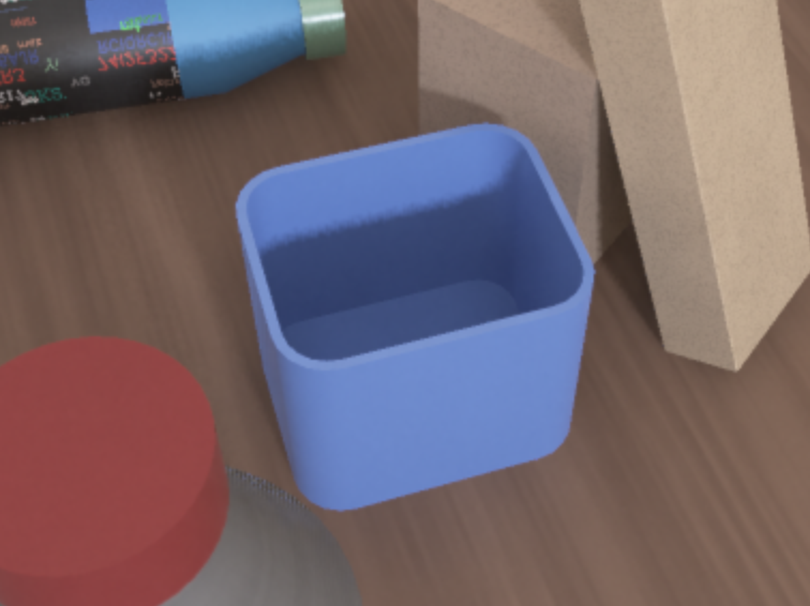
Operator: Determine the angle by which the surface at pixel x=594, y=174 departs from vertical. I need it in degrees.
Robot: 0
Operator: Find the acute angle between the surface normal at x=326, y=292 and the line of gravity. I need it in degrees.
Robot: 90
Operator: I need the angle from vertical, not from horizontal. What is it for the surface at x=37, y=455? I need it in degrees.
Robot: 90
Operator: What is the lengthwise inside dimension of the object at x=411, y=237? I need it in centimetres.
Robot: 7
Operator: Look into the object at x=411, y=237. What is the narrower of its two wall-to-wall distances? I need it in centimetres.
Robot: 6
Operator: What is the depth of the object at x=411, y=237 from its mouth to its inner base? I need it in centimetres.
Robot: 6
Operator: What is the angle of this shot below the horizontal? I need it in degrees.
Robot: 53
